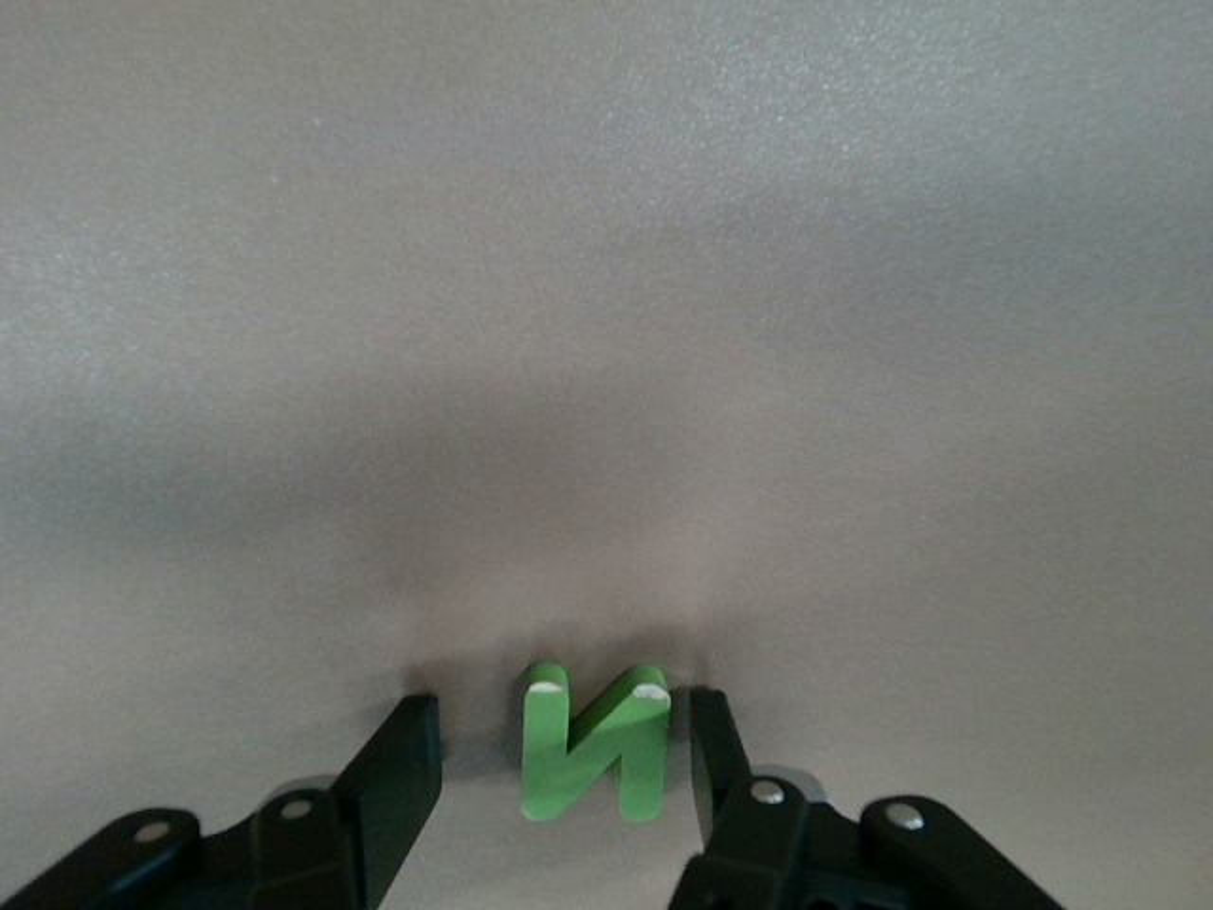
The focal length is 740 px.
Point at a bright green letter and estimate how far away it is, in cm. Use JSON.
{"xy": [620, 730], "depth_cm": 15.0}
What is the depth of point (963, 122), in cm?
13.5
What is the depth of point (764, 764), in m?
0.164
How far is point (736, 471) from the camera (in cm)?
14.7
